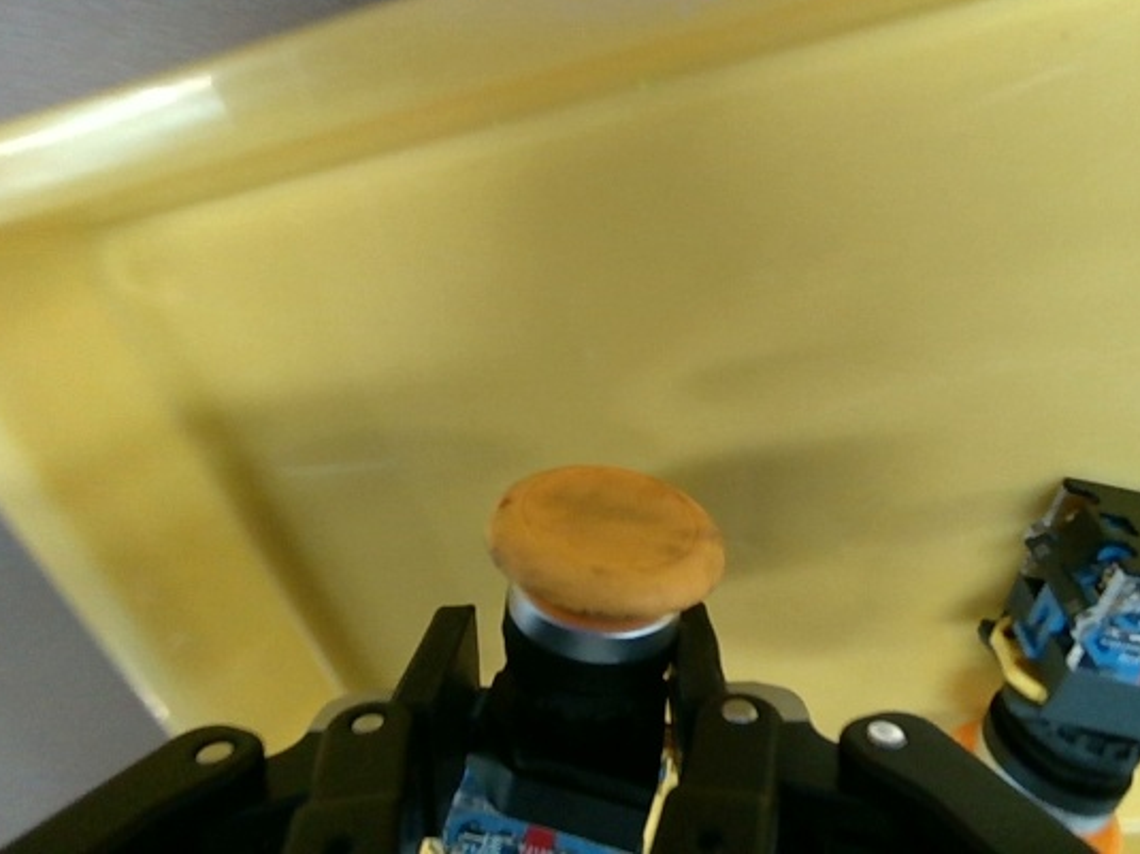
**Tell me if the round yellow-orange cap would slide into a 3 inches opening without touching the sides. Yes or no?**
yes

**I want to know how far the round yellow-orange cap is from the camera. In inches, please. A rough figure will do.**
5 inches

